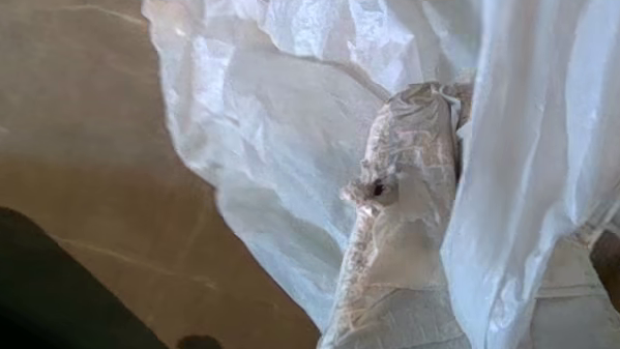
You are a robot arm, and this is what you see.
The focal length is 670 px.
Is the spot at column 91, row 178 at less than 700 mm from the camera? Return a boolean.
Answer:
true
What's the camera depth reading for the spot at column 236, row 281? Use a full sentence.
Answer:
Relative to the camera, the spot at column 236, row 281 sits at a depth of 559 mm.
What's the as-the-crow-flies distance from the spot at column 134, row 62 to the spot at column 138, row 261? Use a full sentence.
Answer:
The Euclidean distance from the spot at column 134, row 62 to the spot at column 138, row 261 measures 158 mm.
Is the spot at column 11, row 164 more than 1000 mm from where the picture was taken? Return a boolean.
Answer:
false
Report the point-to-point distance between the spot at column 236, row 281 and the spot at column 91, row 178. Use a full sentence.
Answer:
distance from the spot at column 236, row 281 to the spot at column 91, row 178 is roughly 137 mm
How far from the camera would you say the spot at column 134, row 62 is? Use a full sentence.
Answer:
In camera coordinates, the spot at column 134, row 62 has a depth of 485 mm.
